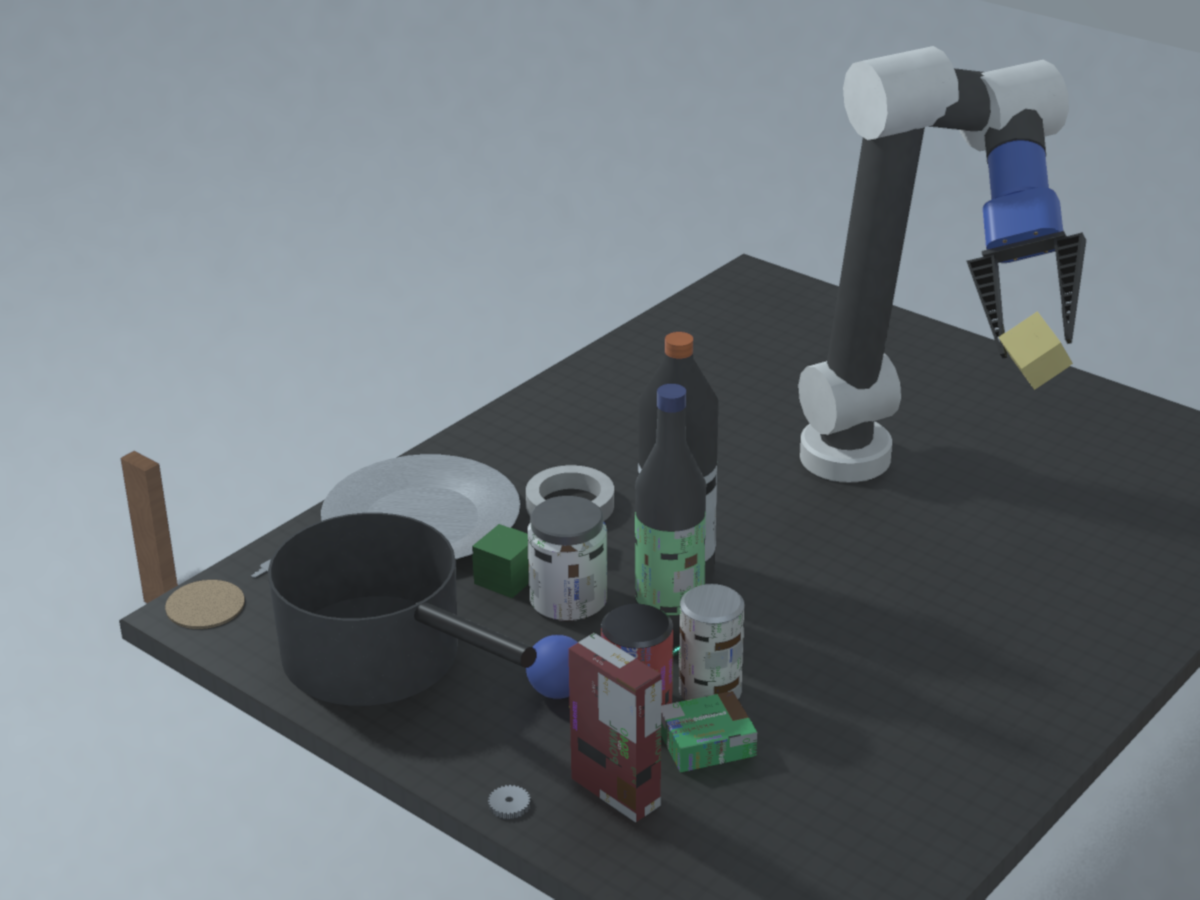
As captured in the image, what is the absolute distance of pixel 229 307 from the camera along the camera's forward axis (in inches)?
190.35

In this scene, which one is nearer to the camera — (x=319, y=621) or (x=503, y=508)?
(x=319, y=621)

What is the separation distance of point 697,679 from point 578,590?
199mm

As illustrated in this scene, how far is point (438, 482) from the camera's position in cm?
247.0

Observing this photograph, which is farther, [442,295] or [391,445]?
[442,295]

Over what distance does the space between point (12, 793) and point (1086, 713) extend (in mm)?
1986

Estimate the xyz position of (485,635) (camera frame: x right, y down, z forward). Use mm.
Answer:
(-115, 186, 1996)

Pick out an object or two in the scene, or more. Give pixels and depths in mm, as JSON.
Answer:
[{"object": "gear", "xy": [509, 802], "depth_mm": 1973}, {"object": "ball", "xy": [551, 666], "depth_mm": 2080}]

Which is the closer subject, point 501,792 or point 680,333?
point 501,792

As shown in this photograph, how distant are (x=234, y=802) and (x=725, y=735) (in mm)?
1538

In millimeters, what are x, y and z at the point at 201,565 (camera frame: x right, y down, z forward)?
(-783, 227, 3916)

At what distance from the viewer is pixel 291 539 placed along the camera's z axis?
2179mm

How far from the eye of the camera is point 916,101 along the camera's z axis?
85.03 inches

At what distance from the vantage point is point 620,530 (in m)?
2.39

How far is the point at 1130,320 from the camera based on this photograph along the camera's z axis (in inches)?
186.14

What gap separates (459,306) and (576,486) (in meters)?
2.41

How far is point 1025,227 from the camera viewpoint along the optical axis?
2.13 m

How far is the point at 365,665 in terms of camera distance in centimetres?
208.4
